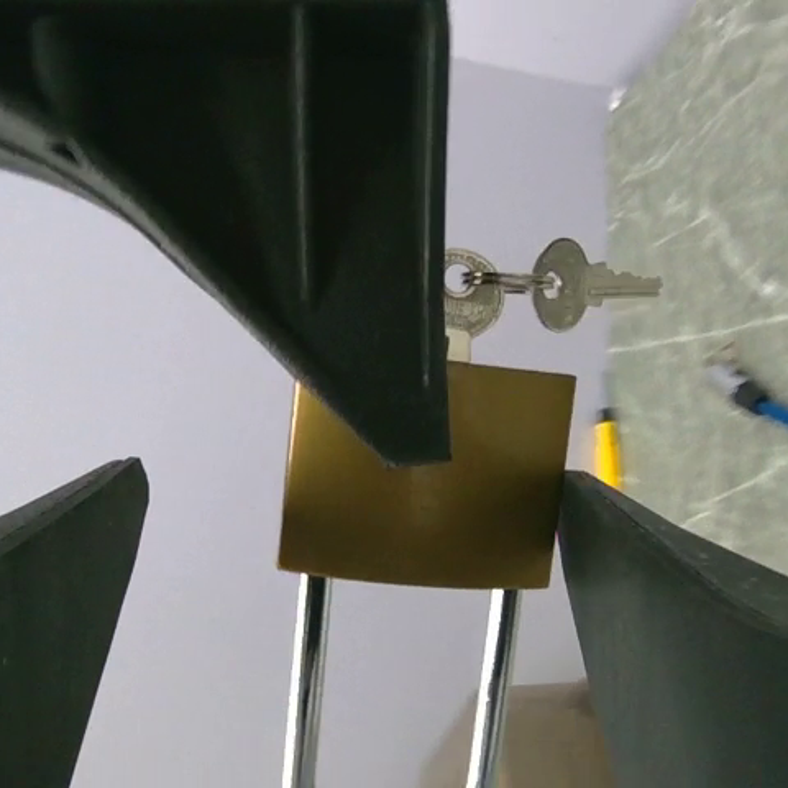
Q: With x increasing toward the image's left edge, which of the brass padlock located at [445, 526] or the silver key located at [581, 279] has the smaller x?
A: the silver key
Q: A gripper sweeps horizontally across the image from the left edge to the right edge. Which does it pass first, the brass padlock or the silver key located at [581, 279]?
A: the brass padlock
